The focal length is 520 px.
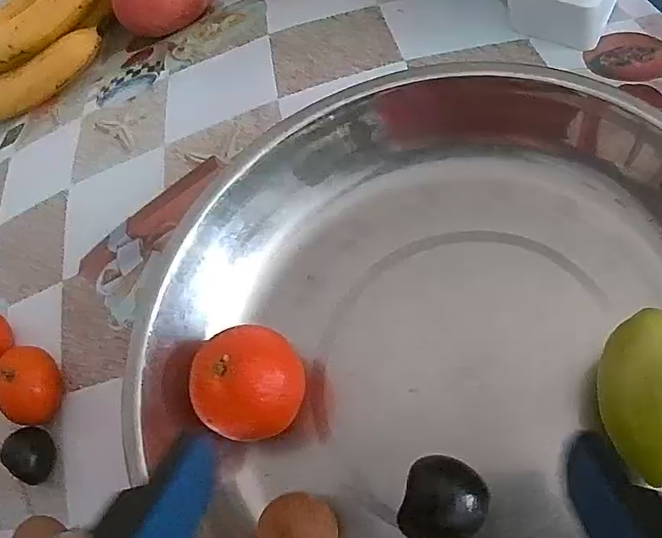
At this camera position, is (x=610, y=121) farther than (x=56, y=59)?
No

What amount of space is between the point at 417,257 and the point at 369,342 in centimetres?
3.8

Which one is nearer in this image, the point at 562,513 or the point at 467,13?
the point at 562,513

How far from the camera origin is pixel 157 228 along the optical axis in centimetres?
24.2

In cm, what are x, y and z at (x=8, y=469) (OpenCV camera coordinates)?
(-14.9, 8.7, 19.0)

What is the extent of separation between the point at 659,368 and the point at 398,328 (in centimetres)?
9.3

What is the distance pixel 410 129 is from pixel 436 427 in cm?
11.7

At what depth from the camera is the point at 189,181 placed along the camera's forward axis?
24.9cm

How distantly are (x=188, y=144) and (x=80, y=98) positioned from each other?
12.8 cm

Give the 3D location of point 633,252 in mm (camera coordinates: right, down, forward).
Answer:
(112, -7, 170)

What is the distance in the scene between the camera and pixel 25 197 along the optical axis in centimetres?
28.9

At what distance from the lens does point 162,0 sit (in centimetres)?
29.1

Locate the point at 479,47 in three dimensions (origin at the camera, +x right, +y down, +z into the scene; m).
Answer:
(0.073, -0.114, 0.241)

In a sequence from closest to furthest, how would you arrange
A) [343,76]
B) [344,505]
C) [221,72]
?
[344,505] → [343,76] → [221,72]

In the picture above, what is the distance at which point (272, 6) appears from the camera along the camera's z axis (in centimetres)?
30.4

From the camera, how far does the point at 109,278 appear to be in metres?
0.238

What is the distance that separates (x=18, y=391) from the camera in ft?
0.640

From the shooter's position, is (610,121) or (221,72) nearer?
(610,121)

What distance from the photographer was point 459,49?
243 mm

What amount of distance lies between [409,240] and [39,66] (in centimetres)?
30.4

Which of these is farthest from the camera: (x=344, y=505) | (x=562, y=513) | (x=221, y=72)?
(x=221, y=72)

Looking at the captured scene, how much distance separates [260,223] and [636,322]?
0.466 ft

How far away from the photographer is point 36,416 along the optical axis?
19.9cm
